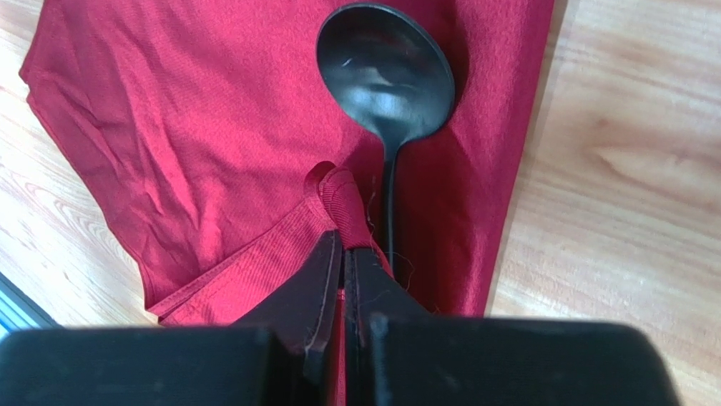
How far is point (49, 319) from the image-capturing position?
472 millimetres

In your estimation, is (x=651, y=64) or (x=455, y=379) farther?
(x=651, y=64)

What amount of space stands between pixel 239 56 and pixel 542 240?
14.3 cm

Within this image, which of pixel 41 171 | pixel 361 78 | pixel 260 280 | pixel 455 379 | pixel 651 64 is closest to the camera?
pixel 455 379

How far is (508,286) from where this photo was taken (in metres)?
0.177

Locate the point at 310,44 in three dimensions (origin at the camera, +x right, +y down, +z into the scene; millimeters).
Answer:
(-20, -62, 177)

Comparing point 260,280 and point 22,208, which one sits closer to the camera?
point 260,280

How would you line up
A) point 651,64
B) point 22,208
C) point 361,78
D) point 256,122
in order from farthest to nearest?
point 22,208, point 256,122, point 361,78, point 651,64

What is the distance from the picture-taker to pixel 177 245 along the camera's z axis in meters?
0.278

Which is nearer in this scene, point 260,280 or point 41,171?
point 260,280

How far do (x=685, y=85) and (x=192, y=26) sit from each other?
188 mm

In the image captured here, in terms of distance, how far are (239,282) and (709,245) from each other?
201 millimetres

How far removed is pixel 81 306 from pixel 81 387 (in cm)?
45.1

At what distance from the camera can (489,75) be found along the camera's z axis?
0.144 metres

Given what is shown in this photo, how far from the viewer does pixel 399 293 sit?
0.093 meters

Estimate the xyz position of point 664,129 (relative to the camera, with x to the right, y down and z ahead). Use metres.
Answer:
(0.085, -0.021, 0.131)

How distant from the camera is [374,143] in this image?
6.94 inches

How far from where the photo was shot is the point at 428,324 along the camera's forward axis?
0.114 ft

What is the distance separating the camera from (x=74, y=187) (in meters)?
0.327

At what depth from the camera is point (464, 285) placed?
0.178m

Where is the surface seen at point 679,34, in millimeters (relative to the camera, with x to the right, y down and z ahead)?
(83, -44, 121)

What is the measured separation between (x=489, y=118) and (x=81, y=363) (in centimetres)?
13.7

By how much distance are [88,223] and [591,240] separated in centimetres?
33.5
